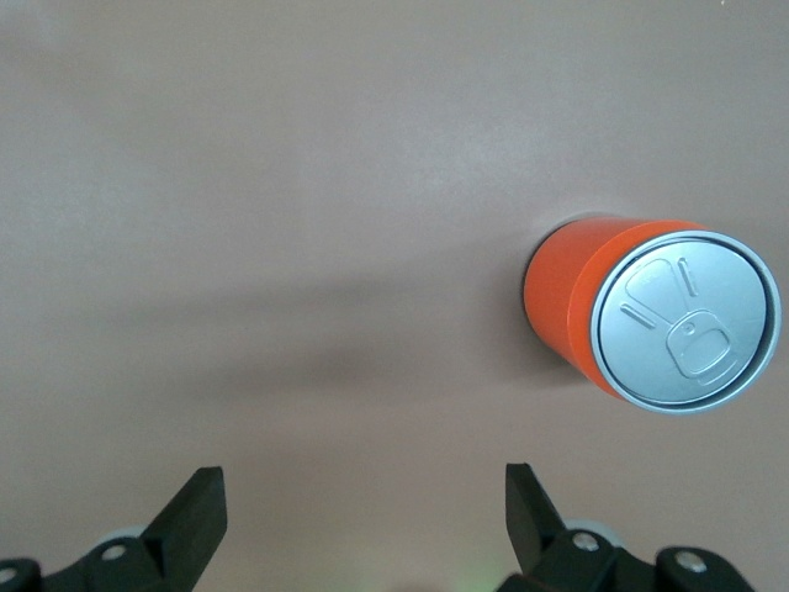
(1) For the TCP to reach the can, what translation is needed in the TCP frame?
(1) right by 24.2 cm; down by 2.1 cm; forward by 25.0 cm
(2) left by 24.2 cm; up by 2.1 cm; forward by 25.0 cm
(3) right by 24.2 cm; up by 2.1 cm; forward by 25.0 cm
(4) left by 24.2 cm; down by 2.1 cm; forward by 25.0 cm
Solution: 3
